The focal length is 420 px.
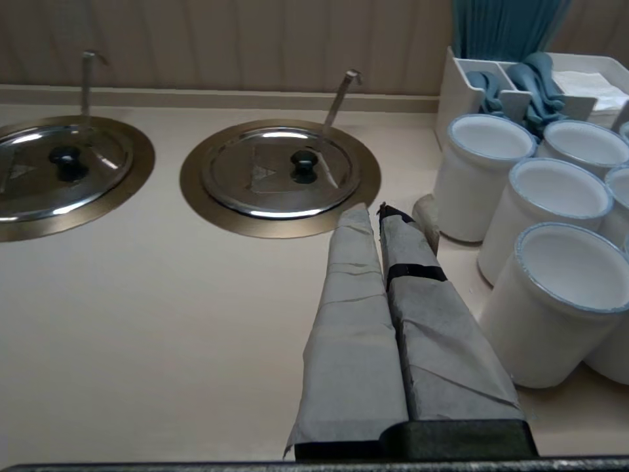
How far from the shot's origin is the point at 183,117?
2.624ft

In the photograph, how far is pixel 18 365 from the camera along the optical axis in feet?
1.483

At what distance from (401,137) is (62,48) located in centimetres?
60.8

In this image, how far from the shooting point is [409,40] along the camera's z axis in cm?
76.1

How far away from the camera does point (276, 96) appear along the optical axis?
817mm

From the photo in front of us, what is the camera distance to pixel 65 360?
0.457 metres

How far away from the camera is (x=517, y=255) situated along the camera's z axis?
14.64 inches

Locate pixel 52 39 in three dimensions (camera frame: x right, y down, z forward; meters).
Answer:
(-0.441, -0.332, 0.744)

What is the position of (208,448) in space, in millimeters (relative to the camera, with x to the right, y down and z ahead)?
(-97, 196, 395)

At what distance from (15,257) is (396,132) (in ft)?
2.011

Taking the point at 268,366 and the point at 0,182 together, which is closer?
the point at 268,366

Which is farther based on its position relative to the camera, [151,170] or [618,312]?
[151,170]

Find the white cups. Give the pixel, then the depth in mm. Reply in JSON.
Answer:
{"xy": [572, 288], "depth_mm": 367}

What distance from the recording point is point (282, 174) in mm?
678

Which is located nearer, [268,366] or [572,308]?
[572,308]

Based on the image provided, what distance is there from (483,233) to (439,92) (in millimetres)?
394

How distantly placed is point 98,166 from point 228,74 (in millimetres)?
288

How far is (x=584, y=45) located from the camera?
772 millimetres
